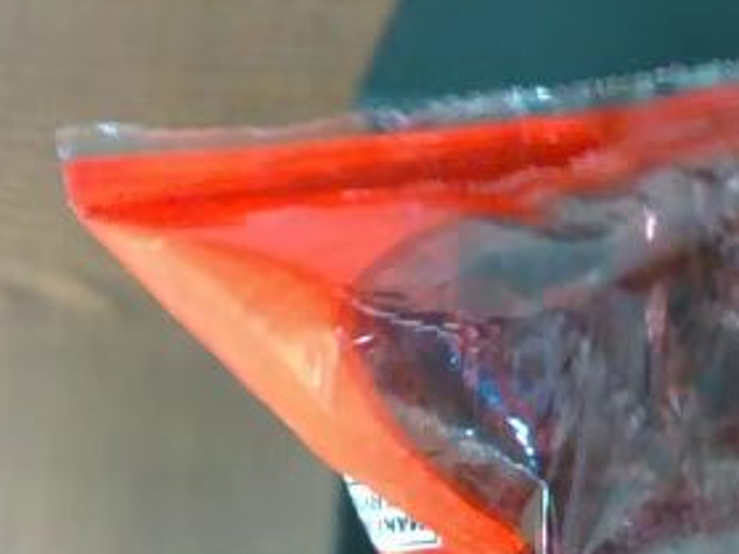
deeper of the spot at (x=507, y=49) and the spot at (x=573, y=542) - the spot at (x=507, y=49)
the spot at (x=83, y=390) to the spot at (x=573, y=542) straight line - 12 inches
sensor-to-spot at (x=443, y=253) distance - 4 inches
nearer of the spot at (x=83, y=390) and the spot at (x=721, y=54) - the spot at (x=721, y=54)
range to the spot at (x=128, y=353) - 14 inches
true distance the spot at (x=507, y=49) to the spot at (x=443, y=253) - 4 inches
range to the spot at (x=181, y=481) - 13 inches
